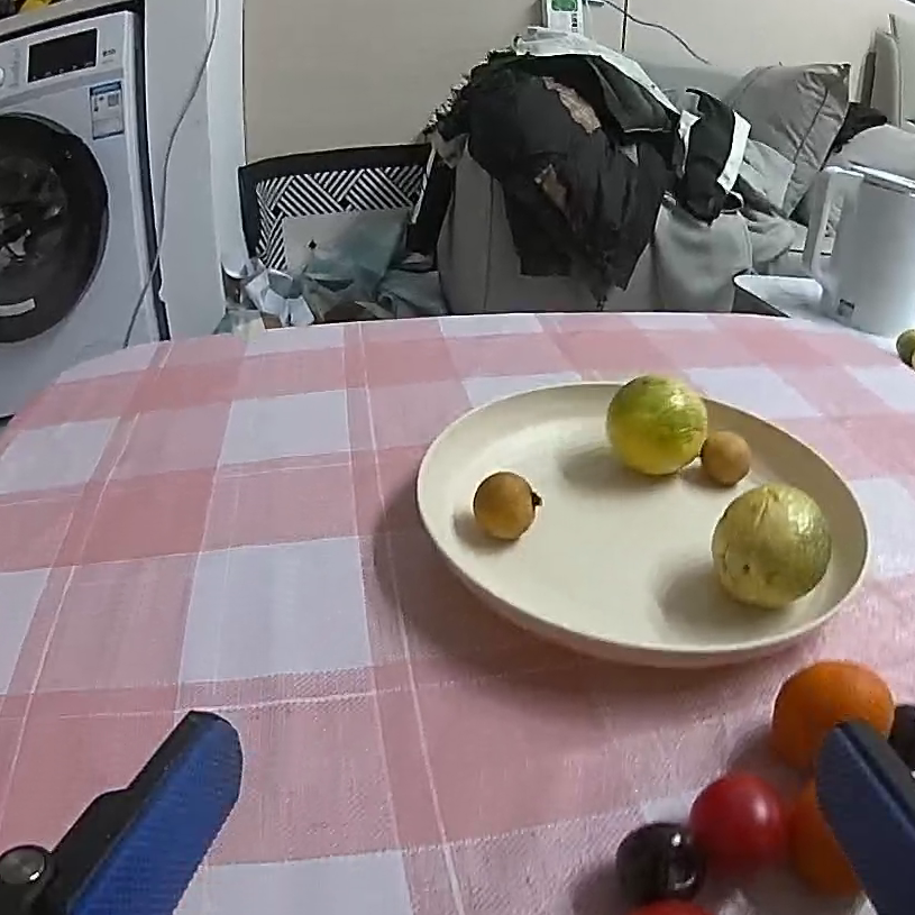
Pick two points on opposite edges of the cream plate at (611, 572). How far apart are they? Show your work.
Real size ≈ 19.3 cm
Opposite edges: (418, 486), (864, 566)
Size in pixels = √((864 − 418)² + (566 − 486)²) = 453 px
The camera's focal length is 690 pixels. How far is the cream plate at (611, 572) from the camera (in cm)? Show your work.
Depth = focal length × real size / size in pixels = 690 × 19.3 / 453 = 29.4 cm
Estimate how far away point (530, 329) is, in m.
0.510
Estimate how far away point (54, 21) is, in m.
0.826
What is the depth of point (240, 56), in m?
1.357
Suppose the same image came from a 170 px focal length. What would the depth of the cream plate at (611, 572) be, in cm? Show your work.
Depth = focal length × real size / size in pixels = 170 × 19.3 / 453 = 7.2 cm
